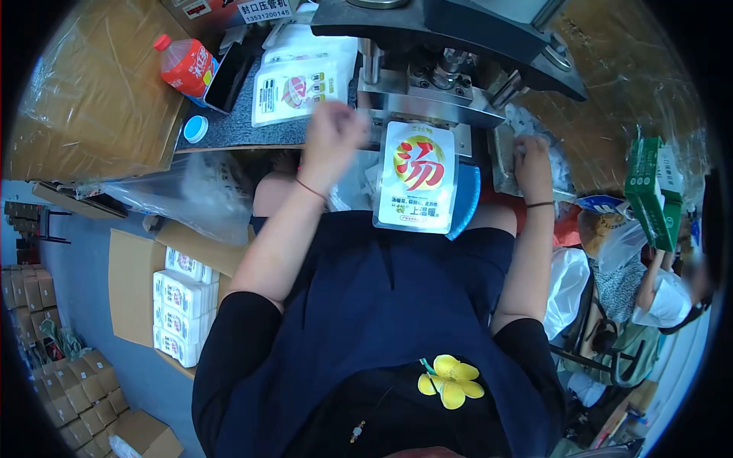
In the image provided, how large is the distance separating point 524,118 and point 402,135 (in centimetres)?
28.3

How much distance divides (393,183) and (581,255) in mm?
907

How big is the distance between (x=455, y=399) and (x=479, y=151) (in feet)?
1.451

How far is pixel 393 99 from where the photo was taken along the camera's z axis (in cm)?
34.9

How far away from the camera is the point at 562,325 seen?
2.221 feet

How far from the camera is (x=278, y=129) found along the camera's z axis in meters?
0.394

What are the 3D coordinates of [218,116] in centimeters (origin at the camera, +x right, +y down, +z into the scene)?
(-29.9, -23.9, 39.0)

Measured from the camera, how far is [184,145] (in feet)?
1.288

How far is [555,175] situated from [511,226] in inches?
8.20

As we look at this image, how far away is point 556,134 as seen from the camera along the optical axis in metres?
0.289

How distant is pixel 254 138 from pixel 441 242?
432 mm

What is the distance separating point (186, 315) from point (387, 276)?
867 mm

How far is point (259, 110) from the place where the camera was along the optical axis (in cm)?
37.9

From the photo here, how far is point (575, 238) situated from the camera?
0.548m

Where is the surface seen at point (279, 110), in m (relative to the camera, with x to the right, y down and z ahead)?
(-0.151, -0.224, 0.385)

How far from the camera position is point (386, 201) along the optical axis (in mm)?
352

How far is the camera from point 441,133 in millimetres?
340

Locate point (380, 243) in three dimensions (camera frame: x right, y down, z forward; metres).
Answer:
(0.037, 0.025, 0.436)
